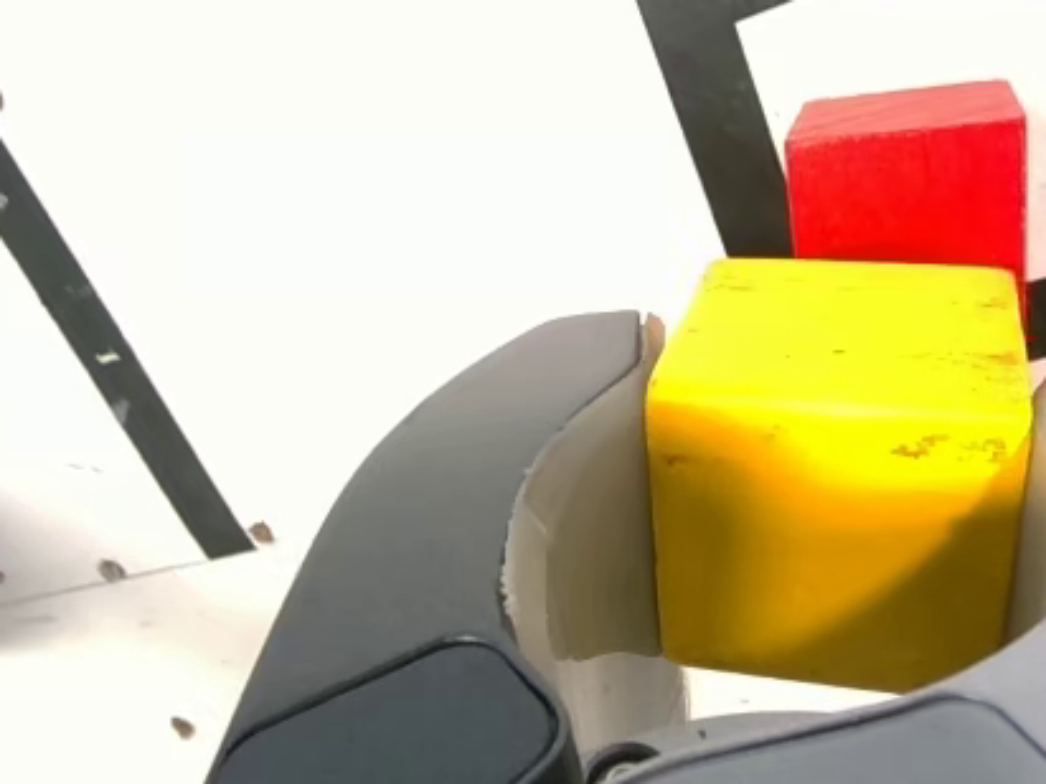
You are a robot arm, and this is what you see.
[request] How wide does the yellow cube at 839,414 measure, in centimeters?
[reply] 3.8cm
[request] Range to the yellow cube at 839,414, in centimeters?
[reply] 9.8cm
